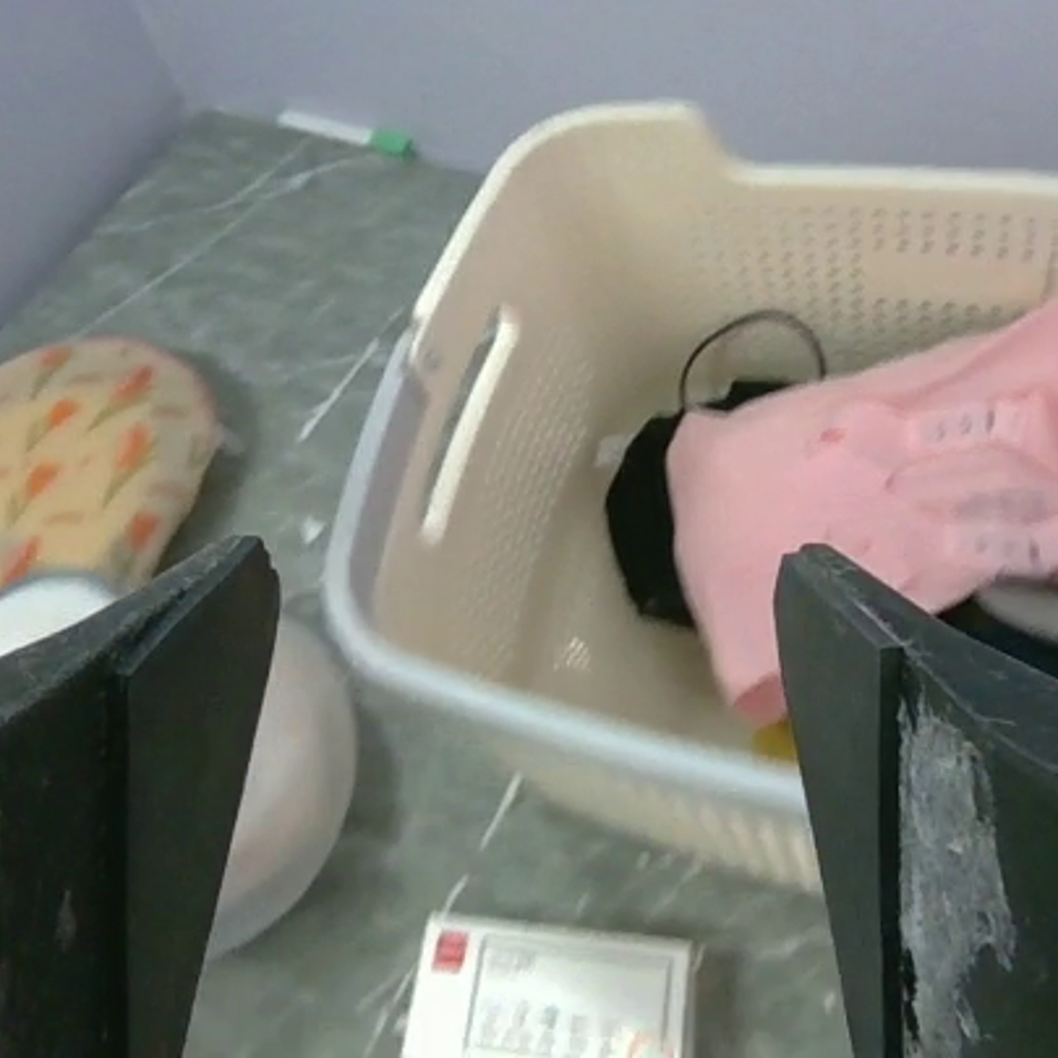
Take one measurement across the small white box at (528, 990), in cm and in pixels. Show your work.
Physical span: about 11.4 cm
Edge pixels: (412, 984), (697, 1000)
Span in pixels = sqrt((697 - 412)^2 + (1000 - 984)^2) = 285 px
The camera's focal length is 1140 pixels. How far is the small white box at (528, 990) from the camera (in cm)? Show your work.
Depth = focal length * physical span / span in pixels = 1140 * 11.4 / 285 = 45.6 cm
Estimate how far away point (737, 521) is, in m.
0.489
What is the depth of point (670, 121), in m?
0.470
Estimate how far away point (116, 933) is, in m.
0.095
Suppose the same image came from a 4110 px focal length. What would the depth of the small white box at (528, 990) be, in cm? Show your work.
Depth = focal length * physical span / span in pixels = 4110 * 11.4 / 285 = 164.4 cm
